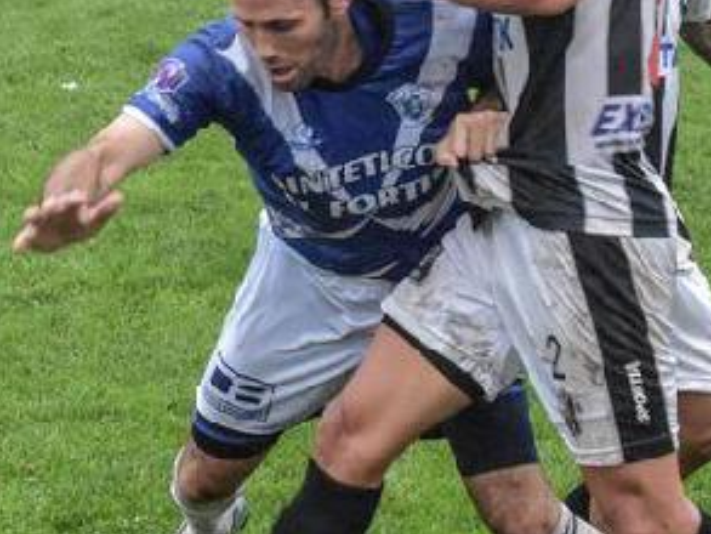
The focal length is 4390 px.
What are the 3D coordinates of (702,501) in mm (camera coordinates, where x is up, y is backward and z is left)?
(-885, -16586, -1311)

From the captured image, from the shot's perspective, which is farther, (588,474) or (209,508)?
(209,508)

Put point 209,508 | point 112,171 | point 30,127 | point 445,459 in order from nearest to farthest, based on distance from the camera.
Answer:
point 112,171, point 209,508, point 445,459, point 30,127

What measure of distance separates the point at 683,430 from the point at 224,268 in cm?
986

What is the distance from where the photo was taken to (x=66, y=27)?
107 ft

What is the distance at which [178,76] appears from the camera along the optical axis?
38.4 ft

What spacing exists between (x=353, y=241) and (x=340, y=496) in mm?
1232

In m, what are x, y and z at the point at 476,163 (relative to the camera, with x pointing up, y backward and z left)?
(0.27, -11.46, -0.32)

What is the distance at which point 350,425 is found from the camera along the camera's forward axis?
38.3 feet

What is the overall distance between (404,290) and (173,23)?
21537mm

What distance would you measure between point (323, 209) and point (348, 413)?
864 millimetres

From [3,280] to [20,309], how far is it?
886mm

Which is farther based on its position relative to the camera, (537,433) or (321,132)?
(537,433)

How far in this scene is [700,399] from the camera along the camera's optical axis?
495 inches

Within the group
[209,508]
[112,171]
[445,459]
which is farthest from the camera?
[445,459]

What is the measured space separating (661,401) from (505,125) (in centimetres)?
82

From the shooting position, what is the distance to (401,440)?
11.6 m

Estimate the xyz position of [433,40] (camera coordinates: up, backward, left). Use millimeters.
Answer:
(610, -11839, -209)

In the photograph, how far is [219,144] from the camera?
27.4m

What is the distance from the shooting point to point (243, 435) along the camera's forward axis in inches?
534

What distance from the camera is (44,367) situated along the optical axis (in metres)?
19.5

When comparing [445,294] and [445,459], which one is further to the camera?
[445,459]

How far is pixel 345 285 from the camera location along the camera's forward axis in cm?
1299
